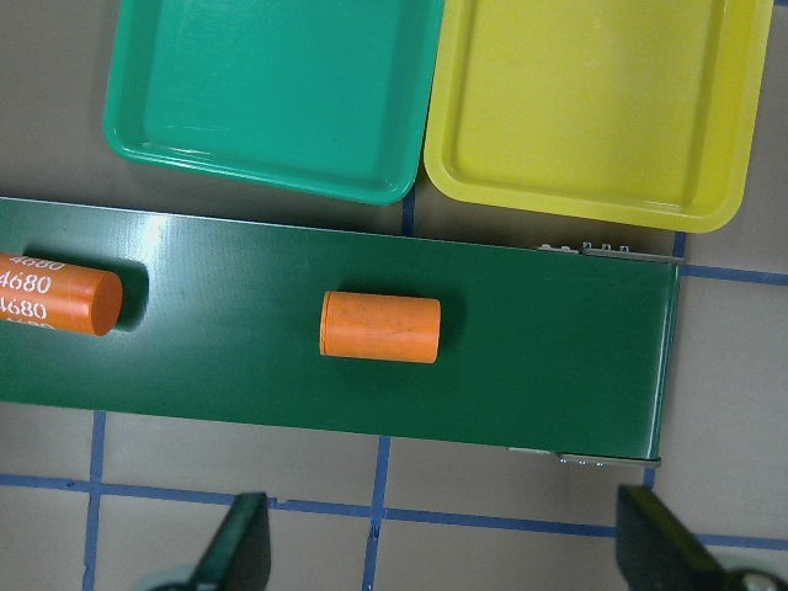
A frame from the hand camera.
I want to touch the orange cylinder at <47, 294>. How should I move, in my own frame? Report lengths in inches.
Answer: Left: 9.9 in, up: 1.3 in, forward: 9.2 in.
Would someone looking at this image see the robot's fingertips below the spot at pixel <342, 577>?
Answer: No.
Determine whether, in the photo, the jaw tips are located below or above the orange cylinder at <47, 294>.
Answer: Below.
